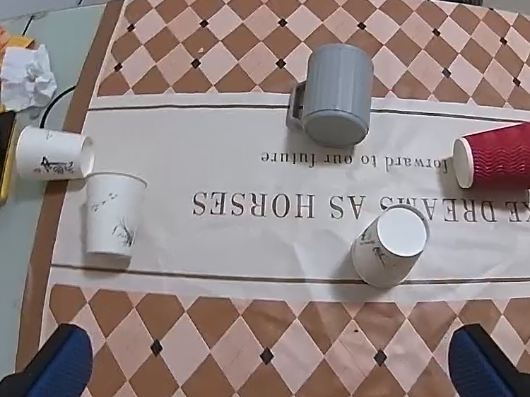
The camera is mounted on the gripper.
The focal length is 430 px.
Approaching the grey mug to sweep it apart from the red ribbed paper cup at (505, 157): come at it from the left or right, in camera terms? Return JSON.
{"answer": "right"}

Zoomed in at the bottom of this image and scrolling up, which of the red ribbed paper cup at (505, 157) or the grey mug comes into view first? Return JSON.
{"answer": "the red ribbed paper cup"}

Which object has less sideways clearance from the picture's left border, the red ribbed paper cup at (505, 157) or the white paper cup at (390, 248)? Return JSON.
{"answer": "the white paper cup"}

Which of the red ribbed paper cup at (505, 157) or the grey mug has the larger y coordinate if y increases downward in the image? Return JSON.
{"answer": "the red ribbed paper cup"}

